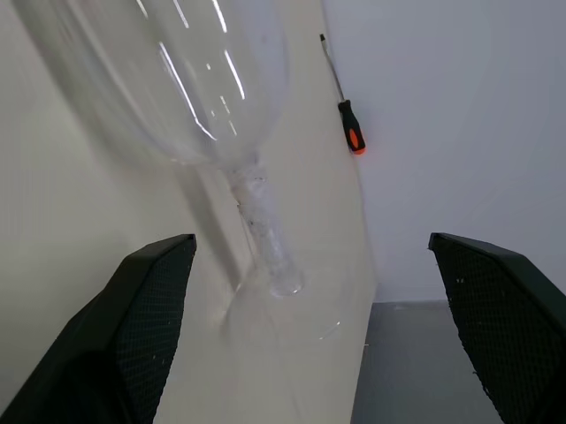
How far off is the point at 164,258 from whoever took this picture?
Answer:
7.7cm.
Give me the range from the camera to the point at 167,314.
Answer:
7.9cm.
Is it the case that the point at 378,89 lies farther from the camera than the point at 183,260?
Answer:
Yep.
what's the real distance the point at 74,110 to the point at 183,260
Answer:
5.8cm.
Which of the point at 321,28 and the point at 74,110 is the camera farther from?
Answer:
The point at 321,28.
What's the distance from my viewpoint to the point at 378,92?
Answer:
53.5cm.
